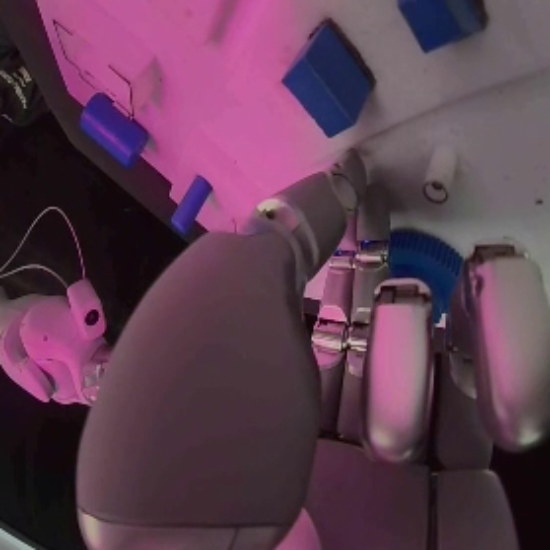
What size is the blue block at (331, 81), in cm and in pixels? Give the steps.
True size ≈ 2.1 cm
Edge pixels: (303, 47), (357, 113)
Size in the image = sqrt((357 - 303)^2 + (113 - 47)^2) = 85 px
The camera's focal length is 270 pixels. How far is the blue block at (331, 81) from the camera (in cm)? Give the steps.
Distance = focal length * true size / size in the image = 270 * 2.1 / 85 = 6.7 cm
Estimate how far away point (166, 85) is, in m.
0.144
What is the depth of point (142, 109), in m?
0.182
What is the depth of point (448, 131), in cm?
7.7
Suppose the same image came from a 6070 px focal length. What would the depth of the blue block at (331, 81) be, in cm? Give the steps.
Distance = focal length * true size / size in the image = 6070 * 2.1 / 85 = 150.0 cm
